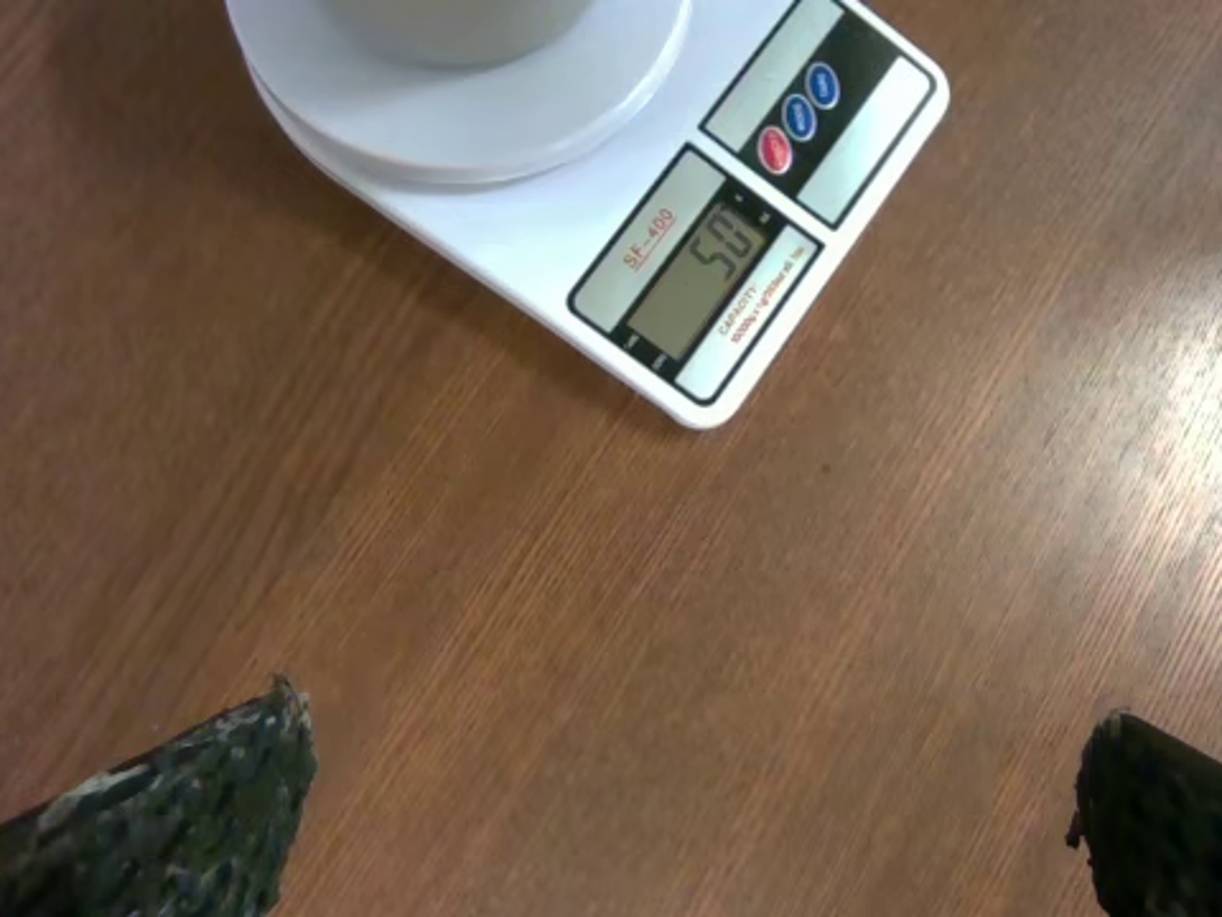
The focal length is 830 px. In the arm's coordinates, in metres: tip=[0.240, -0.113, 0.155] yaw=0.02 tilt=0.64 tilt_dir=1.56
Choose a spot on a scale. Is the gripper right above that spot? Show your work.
Scale: pixel (647, 174)
Spot straight below the gripper: (690, 660)
Offset right in the picture ≈ -0.016 m
Offset up in the picture ≈ 0.151 m
Picture right, in the arm's axes = (cos(yaw), sin(yaw)) = (cos(0.02), sin(0.02)) = (1.000, 0.020)
Picture up, in the arm's axes = (-sin(yaw), cos(yaw)) = (-0.020, 1.000)
Move = offset right × picture right + offset up × picture up = -0.016 × (1.000, 0.020) + 0.151 × (-0.020, 1.000) = (-0.019, 0.151) m
New position = tip + move = (0.240, -0.113) + (-0.019, 0.151) = (0.221, 0.038) m
Length of the move = √((-0.019)² + 0.151²) = 0.152 m
Lined up (within 0.02 m)? 0.152 ≥ 0.02, so no
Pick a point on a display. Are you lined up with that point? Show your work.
Display: pixel (726, 243)
Spot straight below the gripper: (690, 660)
Offset right in the picture ≈ 0.010 m
Offset up in the picture ≈ 0.131 m
Picture right, in the arm's axes = (cos(yaw), sin(yaw)) = (cos(0.02), sin(0.02)) = (1.000, 0.020)
Picture up, in the arm's axes = (-sin(yaw), cos(yaw)) = (-0.020, 1.000)
Move = offset right × picture right + offset up × picture up = 0.010 × (1.000, 0.020) + 0.131 × (-0.020, 1.000) = (0.007, 0.131) m
New position = tip + move = (0.240, -0.113) + (0.007, 0.131) = (0.247, 0.018) m
Length of the move = √(0.007² + 0.131²) = 0.131 m
Lined up (within 0.02 m)? 0.131 ≥ 0.02, so no
